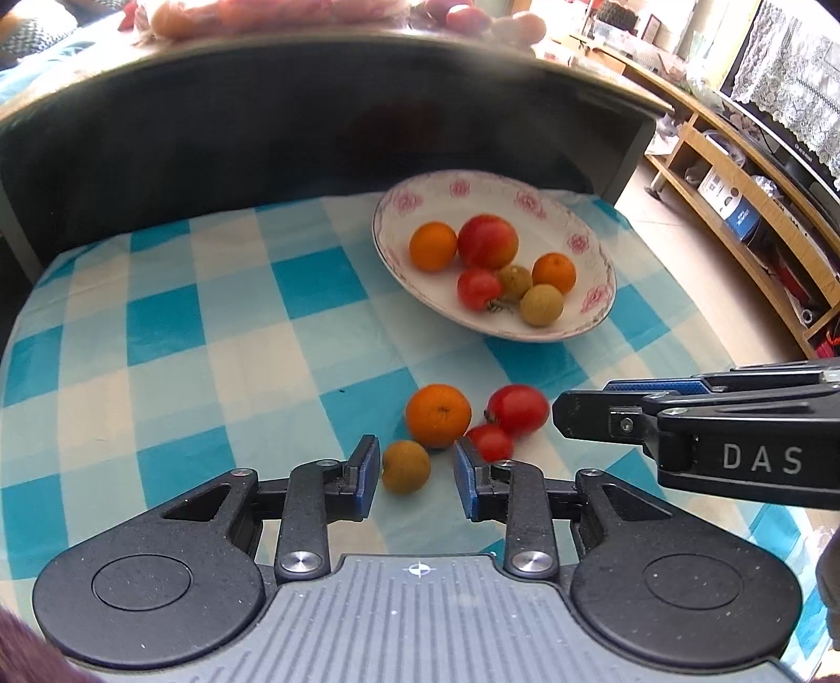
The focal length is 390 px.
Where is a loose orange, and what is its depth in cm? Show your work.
Position in the image: (439, 415)
Opposite edges: (411, 437), (462, 393)
Apparent size = √((462 − 411)² + (437 − 393)²) = 67 px
Physical size ≈ 3.4 cm
Depth = focal length × physical size ÷ apparent size = 390 × 3.4 ÷ 67 = 19.8 cm
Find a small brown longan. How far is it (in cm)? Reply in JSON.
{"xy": [405, 466], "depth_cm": 18.0}
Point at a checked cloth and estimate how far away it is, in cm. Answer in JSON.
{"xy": [174, 326], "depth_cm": 21.7}
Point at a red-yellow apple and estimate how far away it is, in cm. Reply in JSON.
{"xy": [489, 240], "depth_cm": 25.4}
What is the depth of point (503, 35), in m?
0.26
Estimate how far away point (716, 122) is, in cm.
75.8
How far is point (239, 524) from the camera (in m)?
0.07
